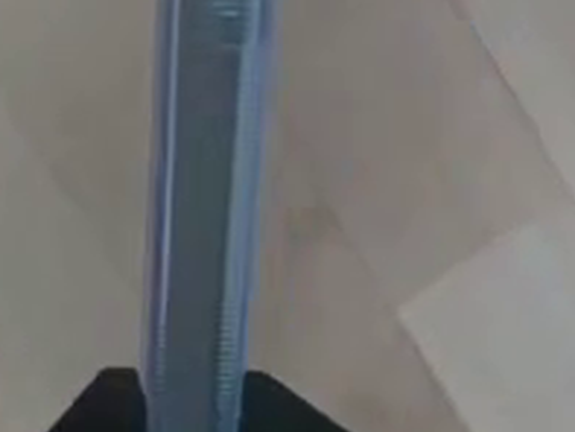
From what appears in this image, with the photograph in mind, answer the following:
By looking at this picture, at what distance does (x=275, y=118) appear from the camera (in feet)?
0.71

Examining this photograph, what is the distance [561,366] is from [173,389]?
162 millimetres

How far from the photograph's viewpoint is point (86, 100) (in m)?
0.21

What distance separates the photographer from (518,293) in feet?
0.76

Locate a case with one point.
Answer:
(205, 179)

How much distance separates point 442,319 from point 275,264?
41mm

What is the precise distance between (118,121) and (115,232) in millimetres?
25

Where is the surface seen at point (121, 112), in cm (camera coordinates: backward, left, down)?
(-21.0, 3.7, -2.3)

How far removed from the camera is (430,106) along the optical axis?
0.22 meters

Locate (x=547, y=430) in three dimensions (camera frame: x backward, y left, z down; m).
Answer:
(-0.240, -0.060, 0.052)

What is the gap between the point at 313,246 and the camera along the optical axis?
8.76 inches

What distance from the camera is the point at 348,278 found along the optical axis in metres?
0.23

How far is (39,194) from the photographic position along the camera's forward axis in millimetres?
210

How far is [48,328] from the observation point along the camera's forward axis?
216 mm

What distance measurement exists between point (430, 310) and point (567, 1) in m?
0.07
